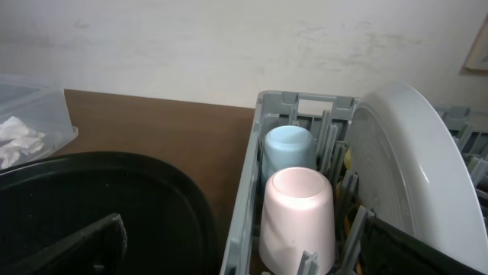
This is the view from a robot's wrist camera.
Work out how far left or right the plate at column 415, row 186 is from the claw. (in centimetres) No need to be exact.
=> Estimate: 8 centimetres to the right.
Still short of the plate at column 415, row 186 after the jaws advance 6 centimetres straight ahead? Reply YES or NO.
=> NO.
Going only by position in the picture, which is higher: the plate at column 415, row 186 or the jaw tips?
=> In the picture, the plate at column 415, row 186 appears higher than the jaw tips.
